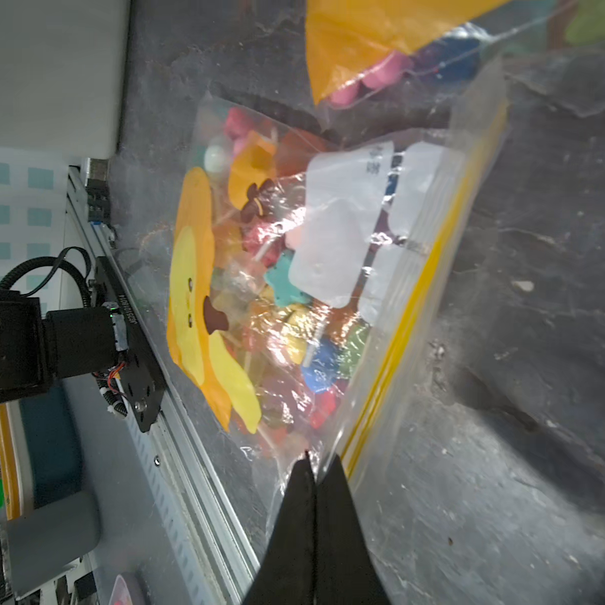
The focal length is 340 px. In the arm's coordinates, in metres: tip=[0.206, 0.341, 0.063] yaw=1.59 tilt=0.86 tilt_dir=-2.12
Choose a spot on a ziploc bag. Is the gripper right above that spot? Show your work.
Ziploc bag: pixel (318, 234)
Where the gripper would land: (410, 426)
Error right in the picture ≈ -0.028 m
Error up in the picture ≈ 0.071 m
Picture right, in the arm's axes = (cos(yaw), sin(yaw)) = (cos(1.59), sin(1.59)) = (-0.019, 1.000)
Picture up, in the arm's axes = (-sin(yaw), cos(yaw)) = (-1.000, -0.019)
Move = error right * picture right + error up * picture up = -0.028 * (-0.019, 1.000) + 0.071 * (-1.000, -0.019) = (-0.070, -0.029) m
Goal = tip + move = (0.206, 0.341) + (-0.070, -0.029) = (0.136, 0.312) m
Distance to move = sqrt((-0.070)^2 + (-0.029)^2) = 0.076 m
Lined up (within 0.02 m)? 0.076 >= 0.02, so no
